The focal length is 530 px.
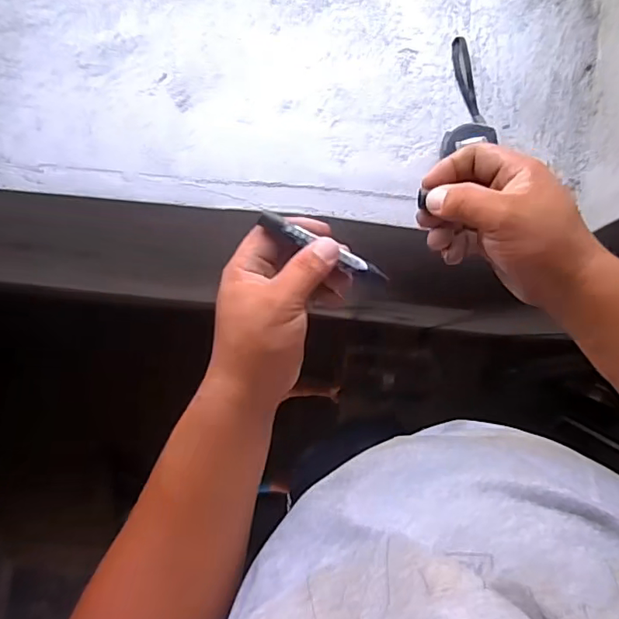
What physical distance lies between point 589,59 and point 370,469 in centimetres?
51.1

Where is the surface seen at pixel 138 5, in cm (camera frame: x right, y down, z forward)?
(-21.2, -37.9, 64.9)

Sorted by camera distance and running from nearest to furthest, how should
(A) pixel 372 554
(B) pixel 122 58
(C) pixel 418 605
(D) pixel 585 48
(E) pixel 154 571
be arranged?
(C) pixel 418 605, (A) pixel 372 554, (E) pixel 154 571, (D) pixel 585 48, (B) pixel 122 58

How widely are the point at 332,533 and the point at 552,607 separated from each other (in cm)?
16.1

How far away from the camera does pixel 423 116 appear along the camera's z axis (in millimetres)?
593

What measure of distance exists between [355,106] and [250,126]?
0.125 meters

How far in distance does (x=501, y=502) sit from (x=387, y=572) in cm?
9.6

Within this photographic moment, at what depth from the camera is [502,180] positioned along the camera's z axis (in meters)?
0.376

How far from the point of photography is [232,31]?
2.072 feet

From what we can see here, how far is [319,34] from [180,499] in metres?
0.530

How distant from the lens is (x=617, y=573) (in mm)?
271

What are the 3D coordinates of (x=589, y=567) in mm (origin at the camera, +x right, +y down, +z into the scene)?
(148, 136, 278)

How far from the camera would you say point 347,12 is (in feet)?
2.011

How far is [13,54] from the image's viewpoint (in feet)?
2.167

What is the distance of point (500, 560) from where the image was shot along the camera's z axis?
317 mm

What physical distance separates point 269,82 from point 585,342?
45.7 cm

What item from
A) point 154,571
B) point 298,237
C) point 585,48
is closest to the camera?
point 154,571

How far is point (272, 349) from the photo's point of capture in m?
0.364

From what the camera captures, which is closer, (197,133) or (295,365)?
(295,365)

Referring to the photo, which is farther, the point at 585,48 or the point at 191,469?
the point at 585,48

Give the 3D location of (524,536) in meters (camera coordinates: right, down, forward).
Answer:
(0.133, 0.140, 0.325)

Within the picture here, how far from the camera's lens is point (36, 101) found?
0.651m

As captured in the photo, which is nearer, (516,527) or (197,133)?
(516,527)
